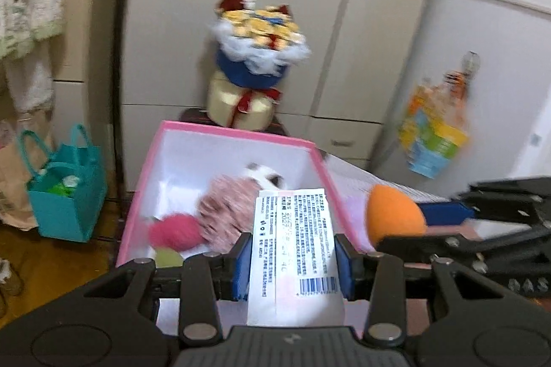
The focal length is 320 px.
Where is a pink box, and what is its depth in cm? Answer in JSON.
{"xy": [139, 202], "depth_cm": 25.5}
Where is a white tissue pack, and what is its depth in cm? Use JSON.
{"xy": [293, 244], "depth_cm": 13.9}
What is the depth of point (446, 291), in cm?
7.5
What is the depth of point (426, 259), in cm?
15.6
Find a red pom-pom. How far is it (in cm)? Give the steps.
Position in the image: (173, 234)
Edges: (169, 214), (180, 252)
Span in the image = √((180 - 169)² + (252 - 214)²) = 40 px
Physical span ≈ 4.2 cm
Depth = focal length · physical span / span in the image = 320 · 4.2 / 40 = 33.6 cm
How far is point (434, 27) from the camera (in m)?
1.039
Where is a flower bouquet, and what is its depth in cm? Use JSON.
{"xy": [255, 75], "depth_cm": 76.0}
